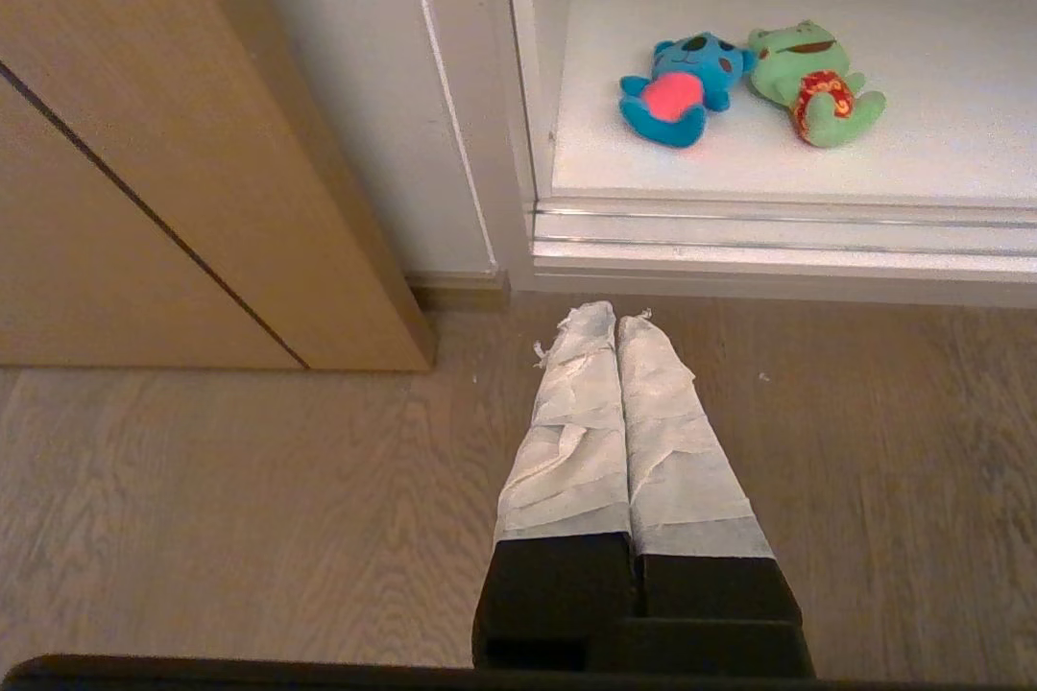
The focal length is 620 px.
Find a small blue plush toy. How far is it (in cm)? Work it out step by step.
Location: (700, 63)
Edges: (637, 132), (725, 41)
Size in the image = √((725 - 637)² + (132 - 41)²) = 127 px
True size ≈ 16.1 cm
Distance from the camera = focal length · true size / size in the image = 620 · 16.1 / 127 = 78.6 cm
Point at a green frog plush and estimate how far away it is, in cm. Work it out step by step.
Location: (799, 75)
Edges: (783, 105), (843, 49)
Size in the image = √((843 - 783)² + (105 - 49)²) = 82 px
True size ≈ 10.5 cm
Distance from the camera = focal length · true size / size in the image = 620 · 10.5 / 82 = 79.4 cm
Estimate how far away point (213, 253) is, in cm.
55.2
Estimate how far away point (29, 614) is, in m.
0.729
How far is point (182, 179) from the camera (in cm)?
46.1
